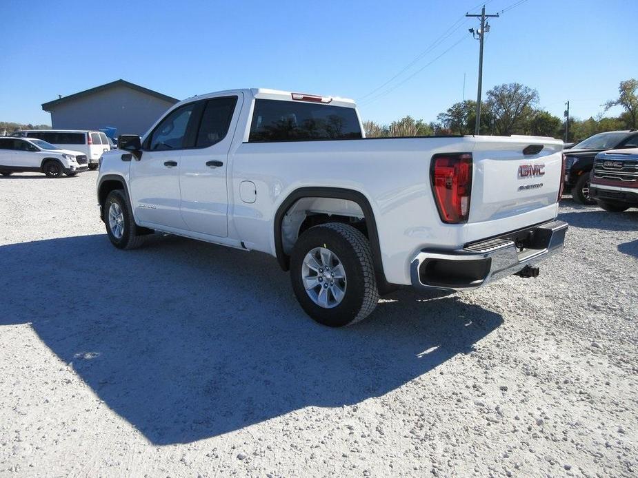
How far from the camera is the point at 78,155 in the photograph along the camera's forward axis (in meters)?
19.7

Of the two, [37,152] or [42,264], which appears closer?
[42,264]

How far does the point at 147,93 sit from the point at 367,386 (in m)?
33.9

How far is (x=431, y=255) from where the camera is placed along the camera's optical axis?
314cm

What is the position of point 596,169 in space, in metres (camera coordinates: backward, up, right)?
(-9.66, 1.40, 5.61)

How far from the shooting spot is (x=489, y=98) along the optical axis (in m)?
52.7

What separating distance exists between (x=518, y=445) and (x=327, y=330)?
5.74 feet

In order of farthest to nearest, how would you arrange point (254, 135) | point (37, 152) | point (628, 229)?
point (37, 152) → point (628, 229) → point (254, 135)

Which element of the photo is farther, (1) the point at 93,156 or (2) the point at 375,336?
(1) the point at 93,156

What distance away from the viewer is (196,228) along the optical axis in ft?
17.4

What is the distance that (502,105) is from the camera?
52.6 meters

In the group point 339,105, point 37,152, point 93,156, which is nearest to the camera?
point 339,105

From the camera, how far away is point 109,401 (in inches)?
113

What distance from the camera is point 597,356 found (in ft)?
11.2

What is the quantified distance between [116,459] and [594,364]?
3.06 meters

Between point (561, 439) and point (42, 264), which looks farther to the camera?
point (42, 264)

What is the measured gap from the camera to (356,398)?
9.57ft

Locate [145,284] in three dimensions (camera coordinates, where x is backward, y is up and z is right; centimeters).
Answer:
(-517, -49, -188)

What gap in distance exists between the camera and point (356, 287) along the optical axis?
3611 mm

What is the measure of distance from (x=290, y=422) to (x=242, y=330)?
4.37 feet

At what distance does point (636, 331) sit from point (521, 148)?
5.88ft

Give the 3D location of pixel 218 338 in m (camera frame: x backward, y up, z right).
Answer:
(-3.75, -0.78, -0.78)

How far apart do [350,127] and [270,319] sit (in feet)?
8.93
